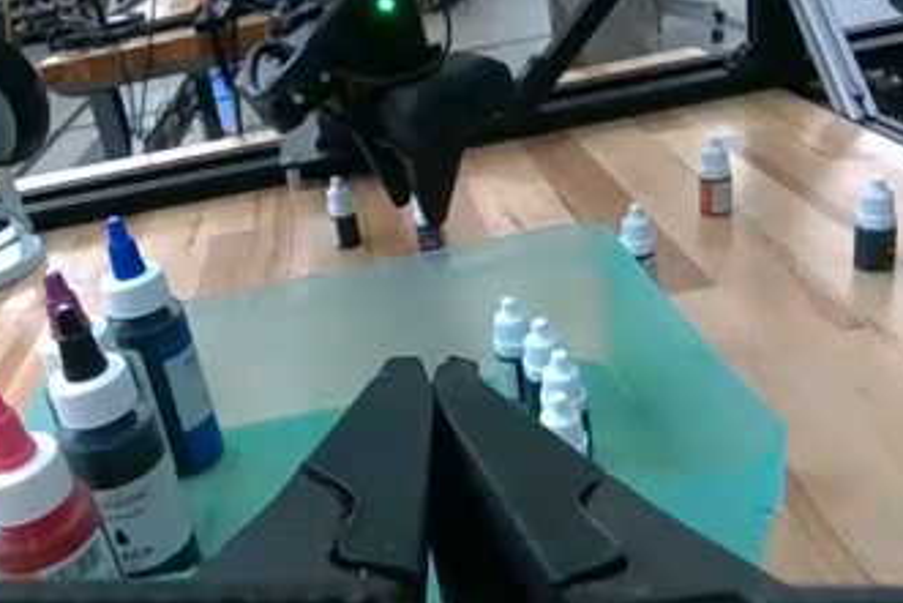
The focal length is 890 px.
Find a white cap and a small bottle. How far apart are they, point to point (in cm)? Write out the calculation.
White cap: at (511, 317), depth: about 37.2 cm
Small bottle: at (877, 214), depth: about 45.6 cm
Difference in the image plane: about 21.0 cm
Depth difference = 45.6 - 37.2 = 8.4 cm
Distance = sqrt(difference in the image plane^2 + depth difference^2) = sqrt(21.0^2 + 8.4^2) = 22.6 cm
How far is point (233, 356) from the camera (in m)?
0.435
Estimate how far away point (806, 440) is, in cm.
35.5
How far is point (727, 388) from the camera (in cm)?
27.6
